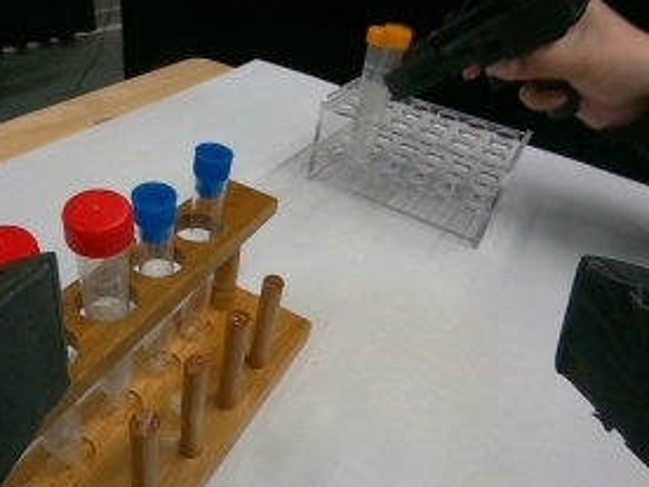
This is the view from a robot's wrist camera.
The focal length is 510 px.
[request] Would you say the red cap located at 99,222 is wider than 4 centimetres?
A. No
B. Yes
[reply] A. No
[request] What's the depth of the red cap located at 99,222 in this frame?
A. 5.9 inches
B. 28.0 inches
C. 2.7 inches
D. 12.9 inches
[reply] A. 5.9 inches
